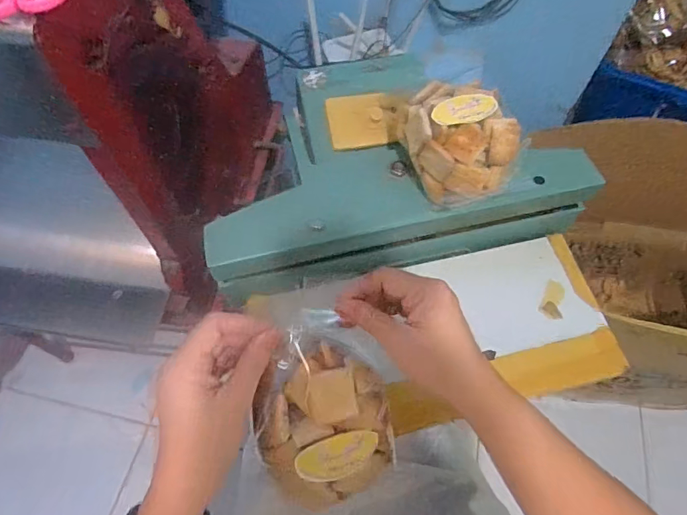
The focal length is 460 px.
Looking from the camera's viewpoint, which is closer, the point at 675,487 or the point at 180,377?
the point at 180,377

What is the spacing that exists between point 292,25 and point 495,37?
0.42 meters

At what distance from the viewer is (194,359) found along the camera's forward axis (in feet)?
1.04

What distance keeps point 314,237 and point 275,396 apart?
0.18 meters

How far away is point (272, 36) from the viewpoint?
96.8 centimetres

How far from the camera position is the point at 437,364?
1.114ft

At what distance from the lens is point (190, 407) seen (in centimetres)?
31.1

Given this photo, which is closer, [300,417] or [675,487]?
[300,417]

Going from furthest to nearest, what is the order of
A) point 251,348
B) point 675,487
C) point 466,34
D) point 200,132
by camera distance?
point 675,487 > point 466,34 > point 200,132 > point 251,348

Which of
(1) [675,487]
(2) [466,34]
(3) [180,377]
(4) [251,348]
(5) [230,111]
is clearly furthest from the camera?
(1) [675,487]

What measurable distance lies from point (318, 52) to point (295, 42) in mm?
143

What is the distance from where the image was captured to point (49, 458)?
1212 mm

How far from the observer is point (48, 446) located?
1221 millimetres

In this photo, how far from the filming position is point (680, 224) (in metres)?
1.07

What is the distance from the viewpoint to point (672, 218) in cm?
108.7

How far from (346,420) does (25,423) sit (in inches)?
48.87

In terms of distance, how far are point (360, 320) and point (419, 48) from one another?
0.74 m

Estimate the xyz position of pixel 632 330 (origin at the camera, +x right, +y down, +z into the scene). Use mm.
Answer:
(618, 155, 978)

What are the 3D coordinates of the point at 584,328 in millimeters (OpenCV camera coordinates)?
(273, 80, 519)

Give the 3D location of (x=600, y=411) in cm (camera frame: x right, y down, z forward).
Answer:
(62.3, 37.0, 112.1)

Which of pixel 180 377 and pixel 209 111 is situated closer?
pixel 180 377

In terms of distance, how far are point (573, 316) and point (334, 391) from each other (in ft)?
1.07

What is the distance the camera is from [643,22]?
1116 millimetres
